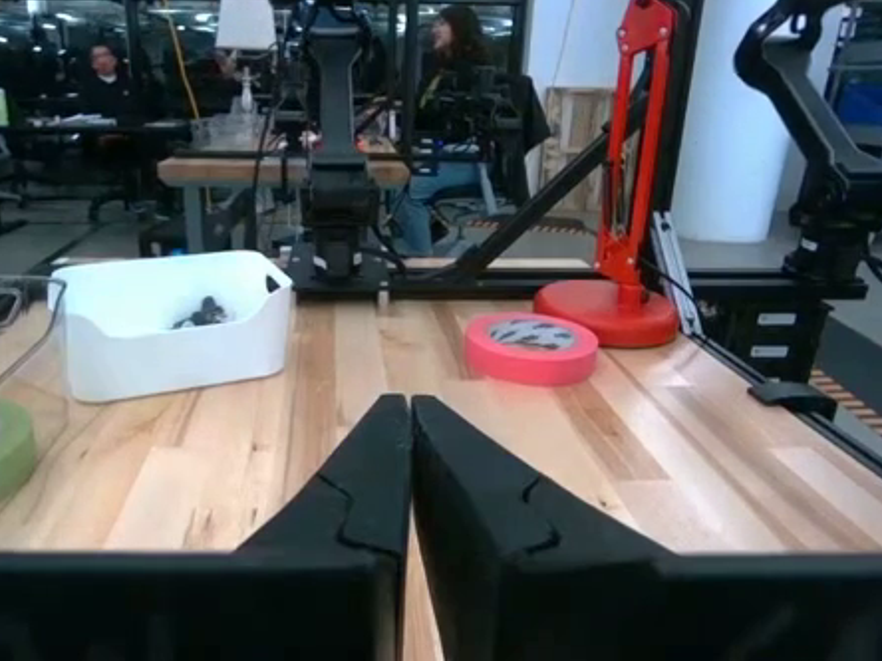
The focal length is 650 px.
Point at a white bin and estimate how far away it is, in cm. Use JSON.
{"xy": [134, 356], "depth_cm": 50.9}
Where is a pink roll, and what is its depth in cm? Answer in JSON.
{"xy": [531, 350], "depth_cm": 56.8}
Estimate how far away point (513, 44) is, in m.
4.51
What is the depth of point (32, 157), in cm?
431.0
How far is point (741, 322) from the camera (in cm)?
78.3
